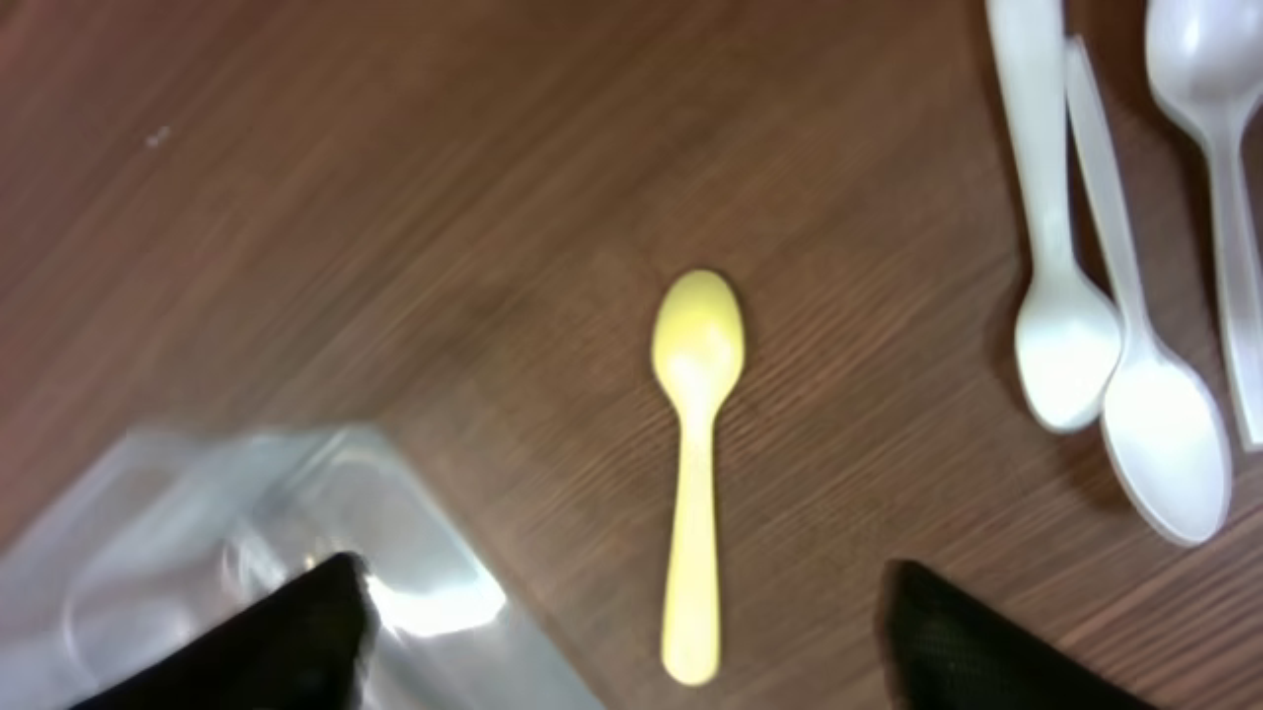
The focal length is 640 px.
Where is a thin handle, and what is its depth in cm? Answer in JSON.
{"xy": [1230, 204], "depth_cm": 20.7}
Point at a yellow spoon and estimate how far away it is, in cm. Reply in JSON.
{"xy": [699, 344], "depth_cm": 23.3}
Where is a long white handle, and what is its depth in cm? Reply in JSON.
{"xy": [1040, 174], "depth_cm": 21.6}
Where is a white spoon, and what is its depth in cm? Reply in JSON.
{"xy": [1159, 415], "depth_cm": 20.8}
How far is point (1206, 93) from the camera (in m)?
0.201
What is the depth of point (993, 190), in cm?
22.2
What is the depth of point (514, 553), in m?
0.265
